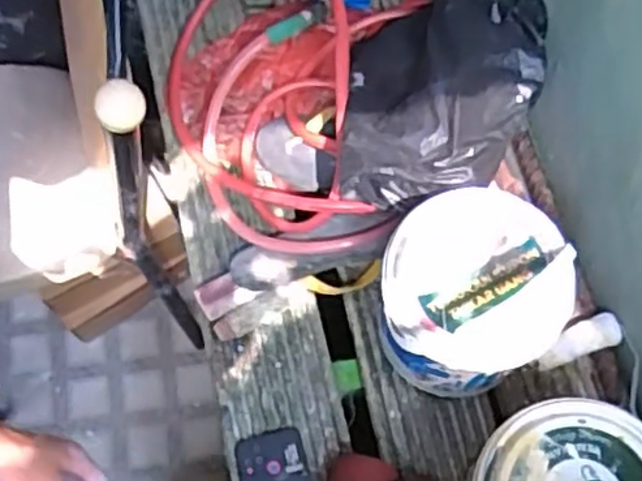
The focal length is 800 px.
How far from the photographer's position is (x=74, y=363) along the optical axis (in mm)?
1455

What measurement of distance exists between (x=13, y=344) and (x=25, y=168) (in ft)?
1.677

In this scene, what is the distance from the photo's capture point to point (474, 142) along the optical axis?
84.1 centimetres

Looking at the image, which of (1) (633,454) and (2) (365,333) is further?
(2) (365,333)

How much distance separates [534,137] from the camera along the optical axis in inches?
40.39

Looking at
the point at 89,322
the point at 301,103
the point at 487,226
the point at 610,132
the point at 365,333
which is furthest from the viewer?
the point at 89,322

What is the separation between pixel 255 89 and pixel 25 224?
0.347 meters

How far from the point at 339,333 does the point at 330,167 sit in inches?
8.25

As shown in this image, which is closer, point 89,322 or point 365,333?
point 365,333

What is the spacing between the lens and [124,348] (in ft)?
4.900

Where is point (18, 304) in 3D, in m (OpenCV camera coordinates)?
(-0.555, 0.117, 1.447)

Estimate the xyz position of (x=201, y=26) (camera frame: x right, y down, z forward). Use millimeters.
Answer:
(-161, -284, 1086)

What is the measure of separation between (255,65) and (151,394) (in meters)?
0.688

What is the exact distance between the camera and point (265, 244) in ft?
3.156

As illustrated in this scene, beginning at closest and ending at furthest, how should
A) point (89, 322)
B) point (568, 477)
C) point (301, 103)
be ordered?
point (568, 477) → point (301, 103) → point (89, 322)

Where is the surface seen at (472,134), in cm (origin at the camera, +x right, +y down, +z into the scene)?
(15.6, -10.9, 85.0)

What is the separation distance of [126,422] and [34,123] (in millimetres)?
608

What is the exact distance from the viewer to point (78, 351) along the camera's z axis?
1460 mm

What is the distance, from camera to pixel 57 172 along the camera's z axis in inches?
41.98

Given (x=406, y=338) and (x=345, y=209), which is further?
(x=345, y=209)

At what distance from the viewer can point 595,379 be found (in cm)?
94.2

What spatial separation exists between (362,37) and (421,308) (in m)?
0.466

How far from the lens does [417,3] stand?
3.598 feet
